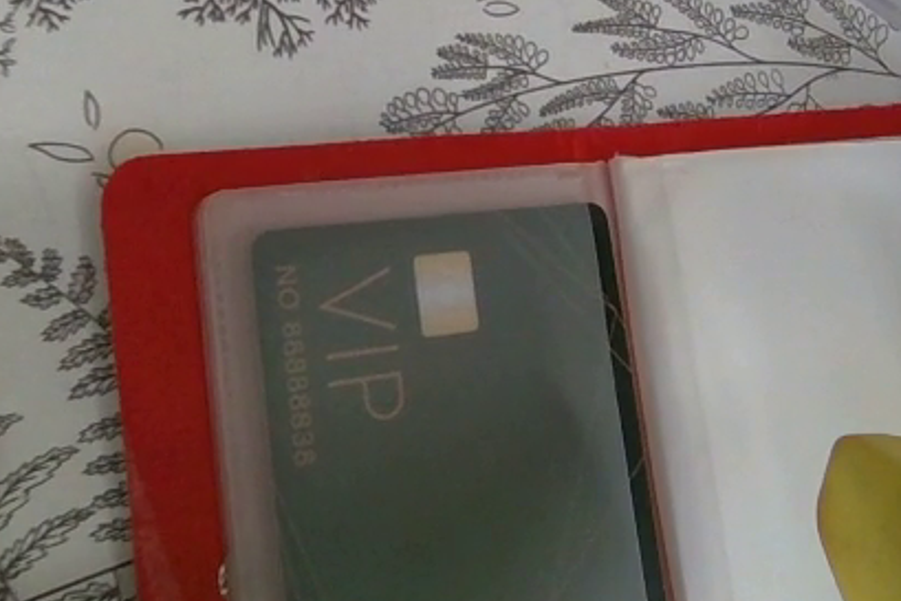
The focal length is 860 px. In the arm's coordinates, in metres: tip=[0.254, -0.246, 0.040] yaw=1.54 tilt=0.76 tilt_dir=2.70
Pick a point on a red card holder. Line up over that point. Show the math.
Red card holder: at (155, 194)
Spot straight below the gripper: (344, 471)
Error right in the picture ~ -0.024 m
Error up in the picture ~ 0.035 m
Picture right, in the arm's axes = (cos(yaw), sin(yaw)) = (cos(1.54), sin(1.54)) = (0.031, 1.000)
Picture up, in the arm's axes = (-sin(yaw), cos(yaw)) = (-1.000, 0.031)
Move = error right * picture right + error up * picture up = -0.024 * (0.031, 1.000) + 0.035 * (-1.000, 0.031) = (-0.036, -0.023) m
Goal = tip + move = (0.254, -0.246) + (-0.036, -0.023) = (0.218, -0.269) m
Distance to move = sqrt((-0.036)**2 + (-0.023)**2) = 0.043 m
Already lined up (within 0.02 m)? 0.043 >= 0.02, so no
